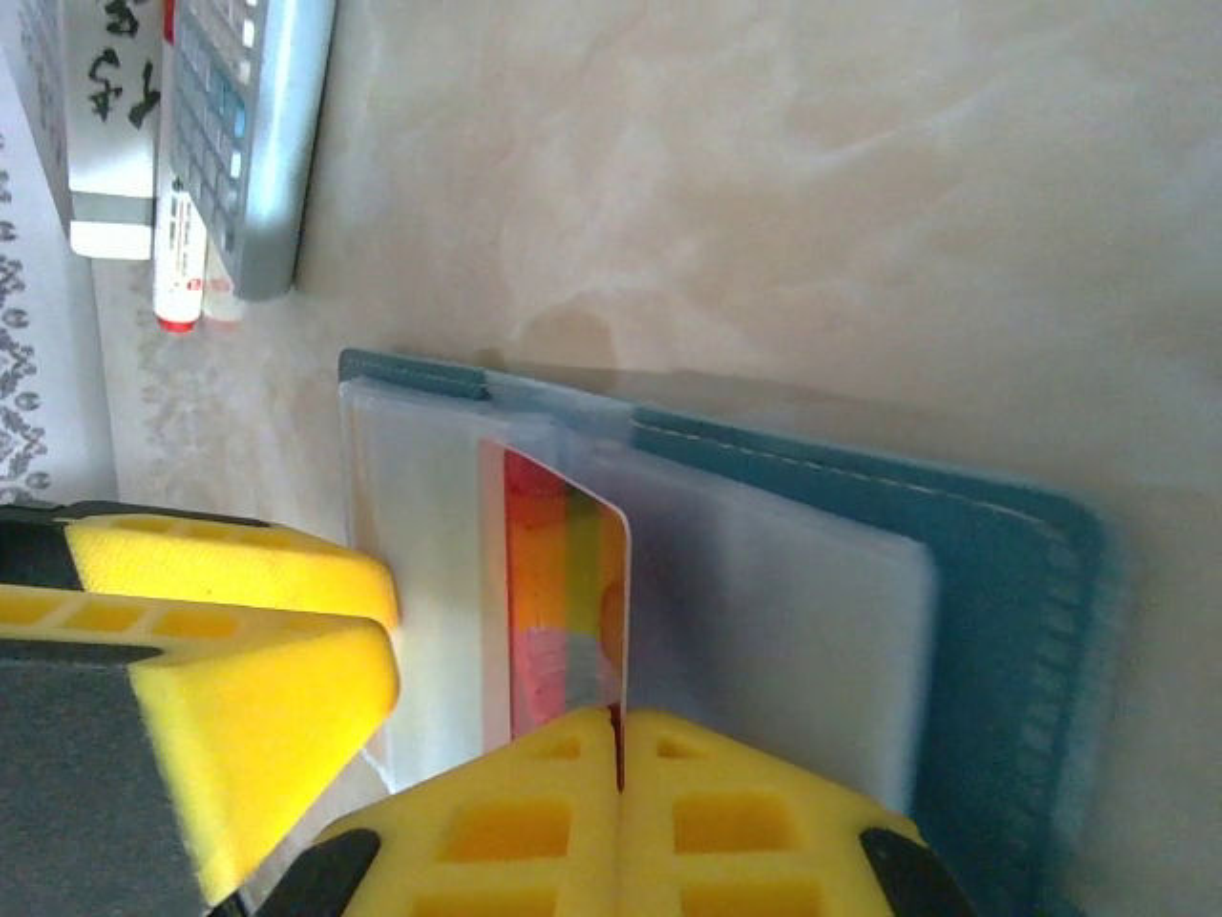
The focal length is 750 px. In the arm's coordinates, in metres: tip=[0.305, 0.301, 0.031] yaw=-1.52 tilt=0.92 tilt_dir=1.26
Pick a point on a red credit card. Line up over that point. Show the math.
Red credit card: at (569, 574)
Spot straight below the gripper: (693, 716)
Gap right in the picture ≈ -0.023 m
Gap up in the picture ≈ 0.015 m
Picture right, in the arm's axes = (cos(yaw), sin(yaw)) = (cos(-1.52), sin(-1.52)) = (0.051, -0.999)
Picture up, in the arm's axes = (-sin(yaw), cos(yaw)) = (0.999, 0.051)
Move = gap right × picture right + gap up × picture up = -0.023 × (0.051, -0.999) + 0.015 × (0.999, 0.051) = (0.014, 0.024) m
New position = tip + move = (0.305, 0.301) + (0.014, 0.024) = (0.319, 0.325) m
Length of the move = √(0.014² + 0.024²) = 0.028 m
Lined up already (within 0.02 m)? 0.028 ≥ 0.02, so no
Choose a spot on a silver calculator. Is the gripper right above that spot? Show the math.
Silver calculator: at (249, 115)
Spot straight below the gripper: (693, 716)
Gap right in the picture ≈ -0.133 m
Gap up in the picture ≈ 0.104 m
Picture right, in the arm's axes = (cos(yaw), sin(yaw)) = (cos(-1.52), sin(-1.52)) = (0.051, -0.999)
Picture up, in the arm's axes = (-sin(yaw), cos(yaw)) = (0.999, 0.051)
Move = gap right × picture right + gap up × picture up = -0.133 × (0.051, -0.999) + 0.104 × (0.999, 0.051) = (0.097, 0.138) m
New position = tip + move = (0.305, 0.301) + (0.097, 0.138) = (0.402, 0.439) m
Length of the move = √(0.097² + 0.138²) = 0.169 m
Lined up (within 0.02 m)? 0.169 ≥ 0.02, so no
